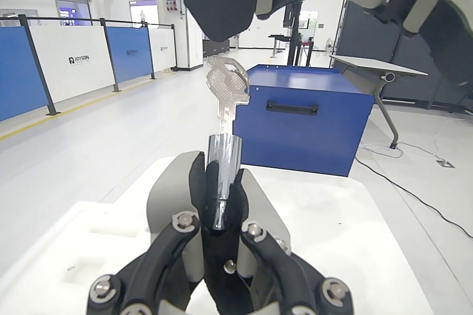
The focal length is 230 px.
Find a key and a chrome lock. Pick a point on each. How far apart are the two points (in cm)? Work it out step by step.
Key: pixel (228, 83), depth ≈ 12.4 cm
Chrome lock: pixel (222, 166), depth ≈ 11.2 cm
Difference across the image ≈ 4.7 cm
Depth difference = 12.4 - 11.2 = 1.2 cm
Distance = √(difference across the image² + depth difference²) = √(4.7² + 1.2²) = 4.9 cm
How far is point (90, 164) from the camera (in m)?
1.86
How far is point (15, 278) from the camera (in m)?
0.30
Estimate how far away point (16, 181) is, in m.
1.64
